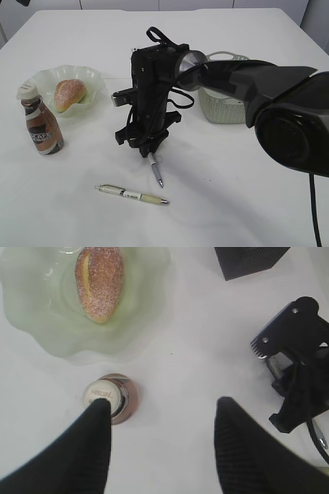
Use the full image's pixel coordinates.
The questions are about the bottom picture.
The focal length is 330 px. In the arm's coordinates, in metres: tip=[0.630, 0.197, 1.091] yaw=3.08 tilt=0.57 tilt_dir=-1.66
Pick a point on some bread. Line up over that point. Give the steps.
Bread: at (101, 278)
Spot straight below the gripper: (155, 406)
Gap right in the picture ≈ -0.069 m
Gap up in the picture ≈ 0.155 m
Picture right, in the arm's axes = (cos(yaw), sin(yaw)) = (cos(3.08), sin(3.08)) = (-0.998, 0.062)
Picture up, in the arm's axes = (-sin(yaw), cos(yaw)) = (-0.062, -0.998)
Move = gap right · picture right + gap up · picture up = -0.069 · (-0.998, 0.062) + 0.155 · (-0.062, -0.998) = (0.059, -0.159) m
New position = tip + move = (0.630, 0.197) + (0.059, -0.159) = (0.689, 0.038) m
Distance to move = √(0.059² + (-0.159)²) = 0.170 m
Lined up before the move (within 0.02 m)? 0.170 ≥ 0.02, so no
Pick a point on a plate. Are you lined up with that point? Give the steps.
Plate: at (23, 265)
Spot straight below the gripper: (155, 406)
Gap right in the picture ≈ -0.177 m
Gap up in the picture ≈ 0.183 m
Picture right, in the arm's axes = (cos(yaw), sin(yaw)) = (cos(3.08), sin(3.08)) = (-0.998, 0.062)
Picture up, in the arm's axes = (-sin(yaw), cos(yaw)) = (-0.062, -0.998)
Move = gap right · picture right + gap up · picture up = -0.177 · (-0.998, 0.062) + 0.183 · (-0.062, -0.998) = (0.165, -0.194) m
New position = tip + move = (0.630, 0.197) + (0.165, -0.194) = (0.795, 0.003) m
Distance to move = √(0.165² + (-0.194)²) = 0.255 m
Lined up (within 0.02 m)? 0.255 ≥ 0.02, so no
